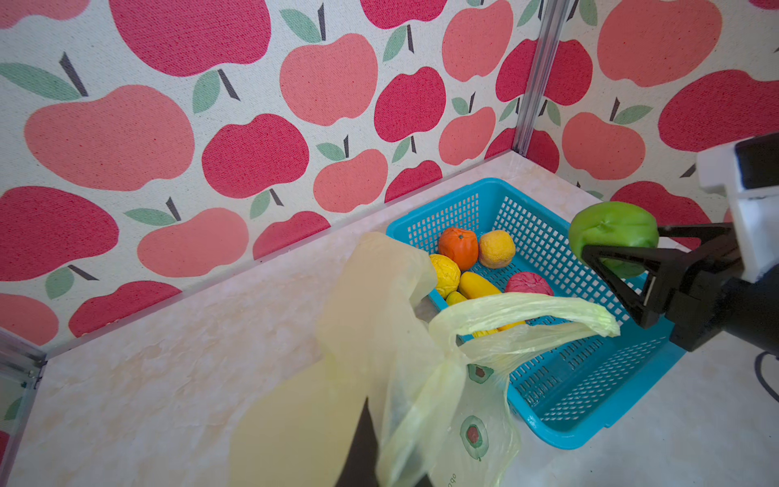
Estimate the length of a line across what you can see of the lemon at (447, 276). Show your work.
Real size ≈ 5.9 cm
Endpoints: (443, 255), (450, 292)
Size in pixels = √((450 - 443)² + (292 - 255)²) = 38 px
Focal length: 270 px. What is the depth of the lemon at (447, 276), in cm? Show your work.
Distance from the camera = focal length · real size / size in pixels = 270 · 5.9 / 38 = 41.9 cm
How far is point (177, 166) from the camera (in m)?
0.454
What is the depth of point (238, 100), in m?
0.447
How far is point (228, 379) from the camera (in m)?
0.429
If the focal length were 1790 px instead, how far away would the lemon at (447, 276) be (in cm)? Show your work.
Distance from the camera = focal length · real size / size in pixels = 1790 · 5.9 / 38 = 277.9 cm
